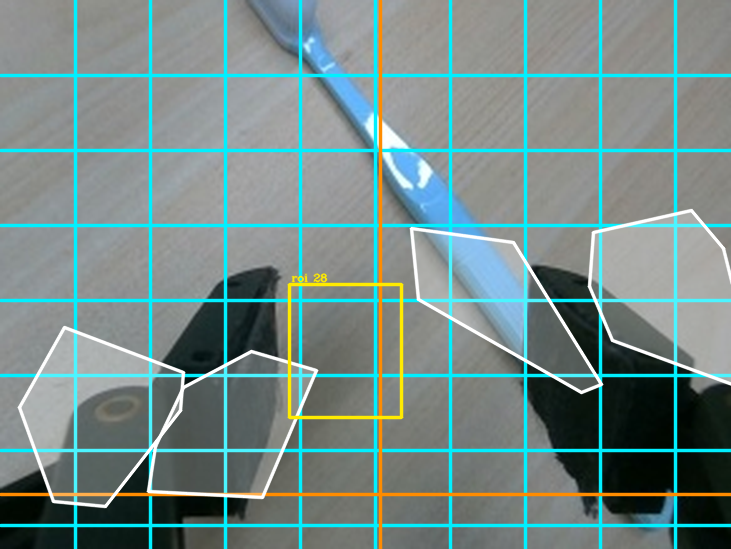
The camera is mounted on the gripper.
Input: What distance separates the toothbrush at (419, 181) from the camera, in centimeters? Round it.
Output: 15
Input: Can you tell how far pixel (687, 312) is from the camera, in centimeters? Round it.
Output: 16
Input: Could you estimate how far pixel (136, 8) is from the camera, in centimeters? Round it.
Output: 15
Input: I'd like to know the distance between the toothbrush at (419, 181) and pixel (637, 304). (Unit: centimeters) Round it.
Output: 7
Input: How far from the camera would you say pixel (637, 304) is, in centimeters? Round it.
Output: 16
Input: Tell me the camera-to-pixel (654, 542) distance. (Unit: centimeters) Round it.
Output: 15
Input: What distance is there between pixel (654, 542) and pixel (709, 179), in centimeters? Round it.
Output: 11
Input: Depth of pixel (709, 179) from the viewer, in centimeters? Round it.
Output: 17
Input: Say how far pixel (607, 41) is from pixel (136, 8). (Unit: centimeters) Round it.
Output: 14
